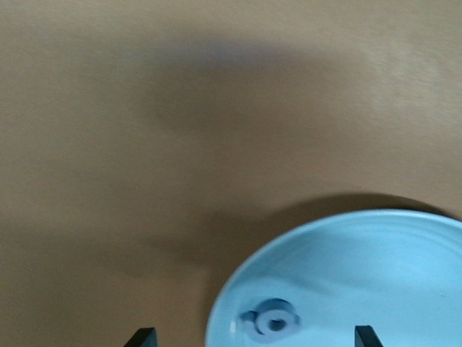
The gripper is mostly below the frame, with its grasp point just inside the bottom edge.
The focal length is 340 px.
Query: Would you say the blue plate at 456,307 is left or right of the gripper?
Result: right
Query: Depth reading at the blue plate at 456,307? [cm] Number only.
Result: 19.7
